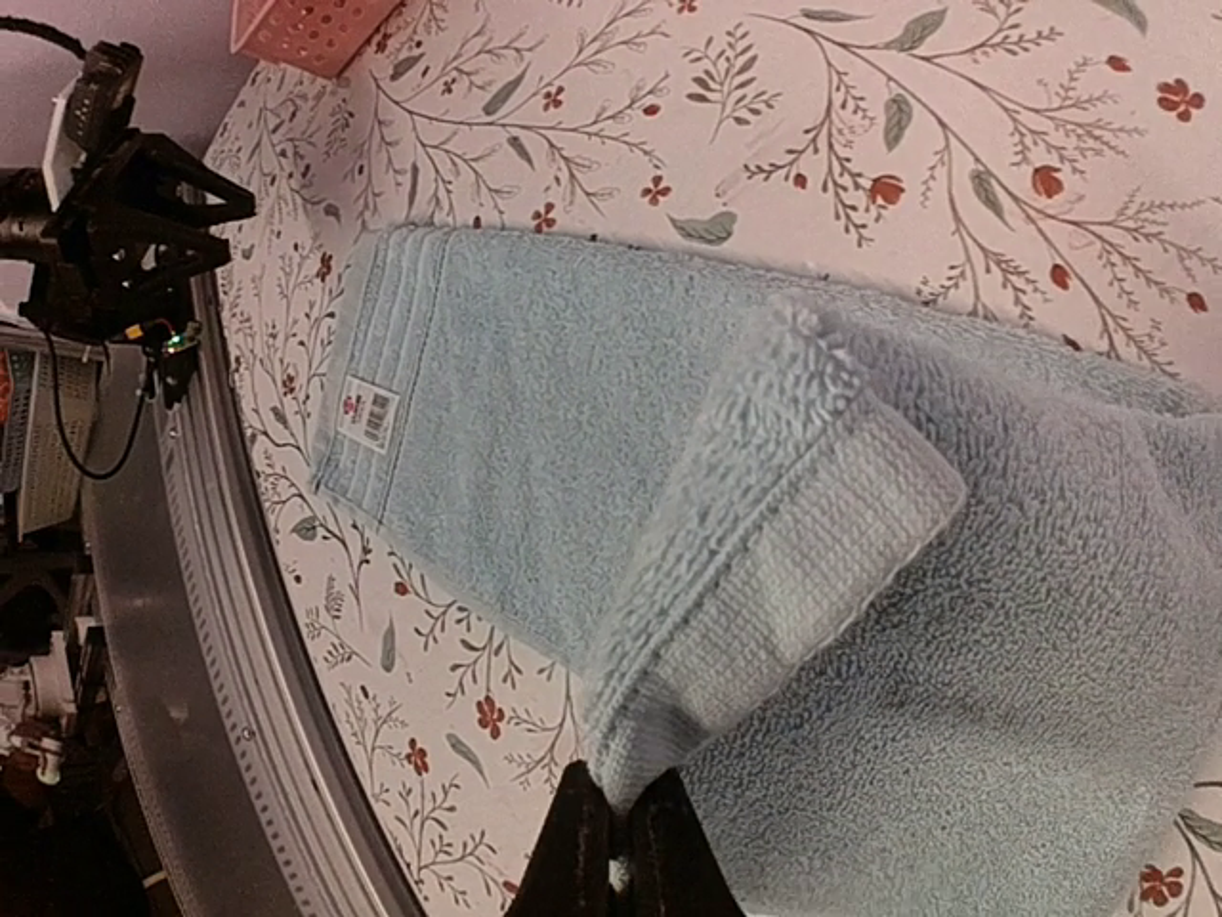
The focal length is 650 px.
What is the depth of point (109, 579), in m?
0.646
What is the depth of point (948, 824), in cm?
12.1
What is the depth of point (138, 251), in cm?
27.5
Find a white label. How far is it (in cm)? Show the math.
Pixel: (367, 405)
Edge pixels: (359, 443), (373, 387)
Size in the image = sqrt((373 - 359)^2 + (443 - 387)^2) = 58 px
Physical size ≈ 2.9 cm
Distance from the camera = focal length * physical size / size in the image = 650 * 2.9 / 58 = 32.5 cm
